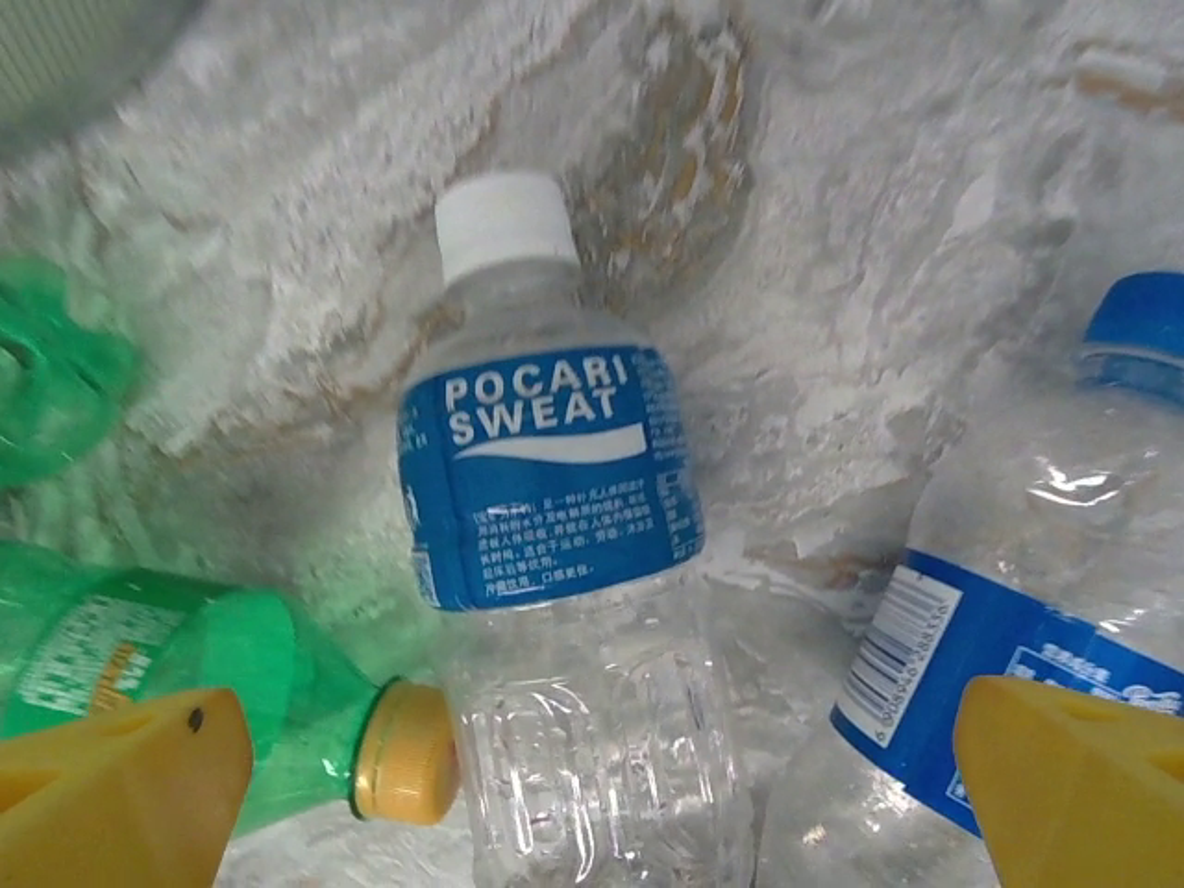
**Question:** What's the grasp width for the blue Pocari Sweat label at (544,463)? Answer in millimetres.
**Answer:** 58 millimetres

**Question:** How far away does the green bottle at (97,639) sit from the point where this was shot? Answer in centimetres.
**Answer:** 16.3 centimetres

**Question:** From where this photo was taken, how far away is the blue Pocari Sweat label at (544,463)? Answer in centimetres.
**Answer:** 13.3 centimetres

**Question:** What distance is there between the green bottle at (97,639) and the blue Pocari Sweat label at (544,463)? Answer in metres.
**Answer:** 0.116 metres

